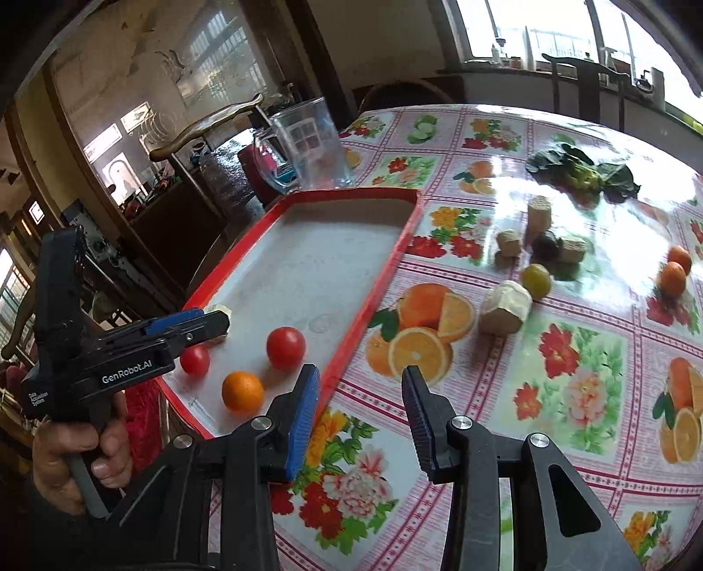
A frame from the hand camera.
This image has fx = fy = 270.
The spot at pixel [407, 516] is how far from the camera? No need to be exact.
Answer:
About 12cm
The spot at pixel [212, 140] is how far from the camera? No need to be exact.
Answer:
About 62cm
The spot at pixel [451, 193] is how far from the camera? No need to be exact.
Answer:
About 30cm
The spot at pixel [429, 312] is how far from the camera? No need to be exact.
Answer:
About 21cm
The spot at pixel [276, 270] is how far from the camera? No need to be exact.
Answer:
About 30cm
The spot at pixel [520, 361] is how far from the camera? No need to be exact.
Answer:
About 16cm
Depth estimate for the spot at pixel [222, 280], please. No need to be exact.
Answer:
About 30cm
